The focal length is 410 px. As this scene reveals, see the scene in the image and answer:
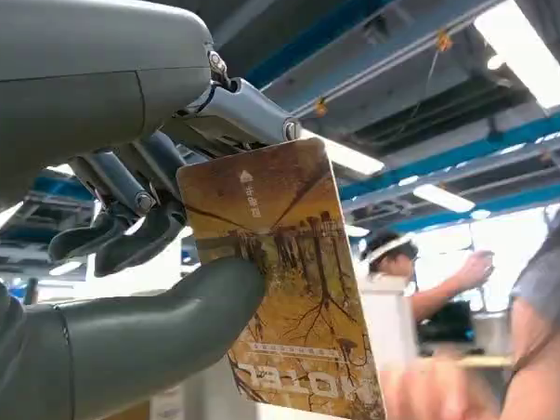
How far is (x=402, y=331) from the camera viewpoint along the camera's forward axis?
439 mm

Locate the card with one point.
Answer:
(290, 272)

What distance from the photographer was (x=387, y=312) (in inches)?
16.68

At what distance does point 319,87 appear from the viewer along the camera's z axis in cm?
299.3

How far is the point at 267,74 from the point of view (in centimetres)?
273.9

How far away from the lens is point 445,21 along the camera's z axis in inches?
96.33

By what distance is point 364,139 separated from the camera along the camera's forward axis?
4308 millimetres

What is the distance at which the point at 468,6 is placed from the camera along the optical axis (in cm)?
237.6
